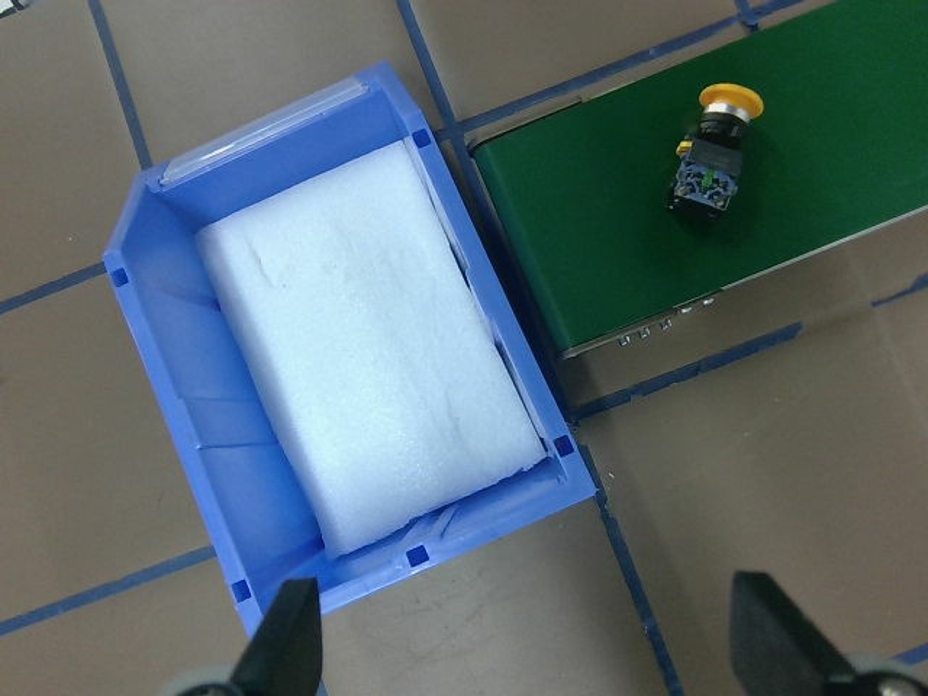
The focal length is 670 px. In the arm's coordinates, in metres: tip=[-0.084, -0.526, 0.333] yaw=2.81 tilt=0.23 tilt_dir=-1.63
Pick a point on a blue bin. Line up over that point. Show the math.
Blue bin: pixel (258, 518)
Spot straight below the gripper: (516, 499)
Offset right in the image ≈ -0.153 m
Offset up in the image ≈ -0.013 m
Image right, in the arm's axes = (cos(yaw), sin(yaw)) = (cos(2.81), sin(2.81)) = (-0.946, 0.326)
Image up, in the arm's axes = (-sin(yaw), cos(yaw)) = (-0.326, -0.946)
Move = offset right × image right + offset up × image up = -0.153 × (-0.946, 0.326) + (-0.013) × (-0.326, -0.946) = (0.149, -0.038) m
Target = tip + move = (-0.084, -0.526) + (0.149, -0.038) = (0.065, -0.564) m
Distance to move = √(0.149² + (-0.038)²) = 0.154 m
Already lined up (within 0.02 m)? 0.154 ≥ 0.02, so no
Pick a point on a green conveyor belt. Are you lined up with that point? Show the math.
Green conveyor belt: pixel (835, 151)
Spot straight below the gripper: (516, 499)
Offset right in the image ≈ 0.210 m
Offset up in the image ≈ 0.212 m
Image right, in the arm's axes = (cos(yaw), sin(yaw)) = (cos(2.81), sin(2.81)) = (-0.946, 0.326)
Image up, in the arm's axes = (-sin(yaw), cos(yaw)) = (-0.326, -0.946)
Move = offset right × image right + offset up × image up = 0.210 × (-0.946, 0.326) + 0.212 × (-0.326, -0.946) = (-0.268, -0.132) m
Target = tip + move = (-0.084, -0.526) + (-0.268, -0.132) = (-0.352, -0.658) m
Distance to move = √((-0.268)² + (-0.132)²) = 0.299 m
Lined up (within 0.02 m)? 0.299 ≥ 0.02, so no
